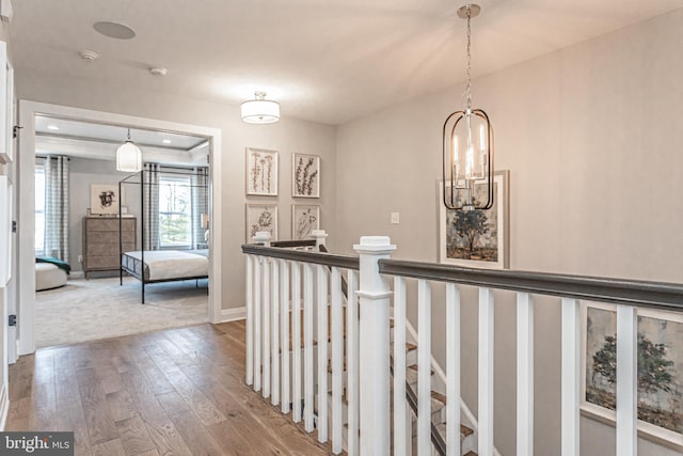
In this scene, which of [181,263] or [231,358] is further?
[181,263]

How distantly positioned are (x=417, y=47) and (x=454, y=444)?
8.73ft

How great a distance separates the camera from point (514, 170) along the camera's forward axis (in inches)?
131

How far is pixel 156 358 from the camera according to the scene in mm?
3244

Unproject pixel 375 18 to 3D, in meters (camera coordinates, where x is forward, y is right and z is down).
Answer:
(2.55, 0.21, -1.34)

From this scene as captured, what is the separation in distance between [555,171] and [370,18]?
5.83 feet

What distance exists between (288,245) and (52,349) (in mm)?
2227

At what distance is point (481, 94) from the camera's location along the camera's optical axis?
11.7ft

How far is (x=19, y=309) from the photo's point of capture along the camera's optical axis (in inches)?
130

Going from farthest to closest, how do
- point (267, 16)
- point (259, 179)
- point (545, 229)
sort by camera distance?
point (259, 179) → point (545, 229) → point (267, 16)

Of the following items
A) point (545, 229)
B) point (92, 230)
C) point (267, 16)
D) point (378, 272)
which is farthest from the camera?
point (92, 230)

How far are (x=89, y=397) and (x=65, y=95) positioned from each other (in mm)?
2614

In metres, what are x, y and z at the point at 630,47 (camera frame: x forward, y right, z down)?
(2.64, 1.91, -1.19)

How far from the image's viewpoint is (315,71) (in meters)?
3.44

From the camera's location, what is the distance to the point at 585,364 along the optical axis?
2920 millimetres

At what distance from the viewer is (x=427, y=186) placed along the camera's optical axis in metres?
4.08

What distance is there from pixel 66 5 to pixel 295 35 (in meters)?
1.39

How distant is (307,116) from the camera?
4.91 metres

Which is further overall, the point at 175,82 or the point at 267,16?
the point at 175,82

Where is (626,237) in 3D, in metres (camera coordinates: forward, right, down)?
(2.66, 1.91, 0.06)

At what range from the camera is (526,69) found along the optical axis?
3225mm

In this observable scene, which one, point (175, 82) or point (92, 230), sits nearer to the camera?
point (175, 82)

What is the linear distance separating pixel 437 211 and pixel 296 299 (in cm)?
223
